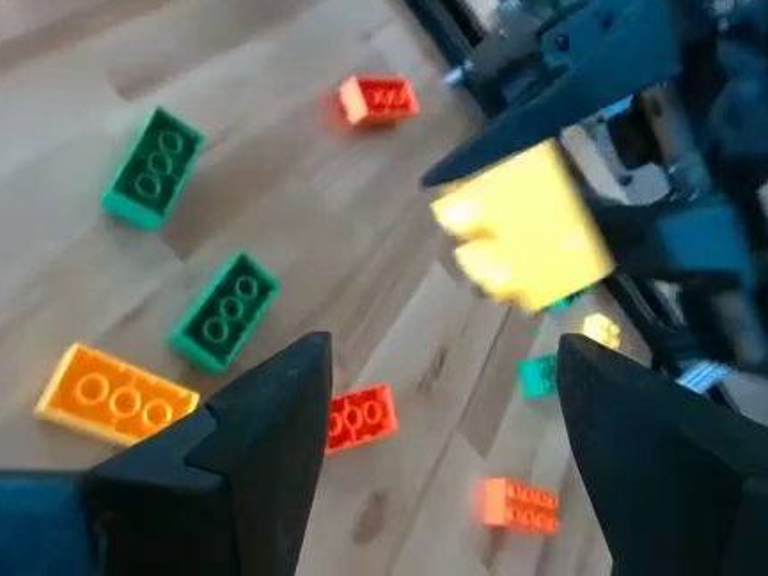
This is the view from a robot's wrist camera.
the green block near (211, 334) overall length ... 2.7 in.
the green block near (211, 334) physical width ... 1.4 in.
